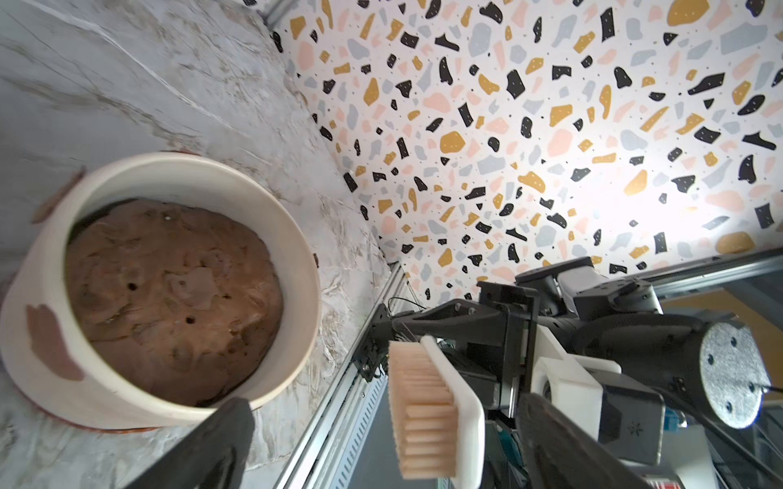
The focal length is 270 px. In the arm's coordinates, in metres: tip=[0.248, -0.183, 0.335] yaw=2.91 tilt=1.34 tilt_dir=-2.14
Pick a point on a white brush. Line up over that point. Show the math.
White brush: pixel (423, 406)
Spot straight below the gripper: (78, 462)
Error right in the image ≈ 0.013 m
Error up in the image ≈ 0.002 m
Image right, in the arm's axes = (cos(yaw), sin(yaw)) = (cos(2.91), sin(2.91)) = (-0.973, 0.230)
Image up, in the arm's axes = (-sin(yaw), cos(yaw)) = (-0.230, -0.973)
Move = error right × image right + error up × image up = 0.013 × (-0.973, 0.230) + 0.002 × (-0.230, -0.973) = (-0.013, 0.001) m
New position = tip + move = (0.248, -0.183) + (-0.013, 0.001) = (0.235, -0.182) m
Distance to move = √((-0.013)² + 0.001²) = 0.013 m
Lined up before the move (within 0.02 m)? 0.013 < 0.02, so yes
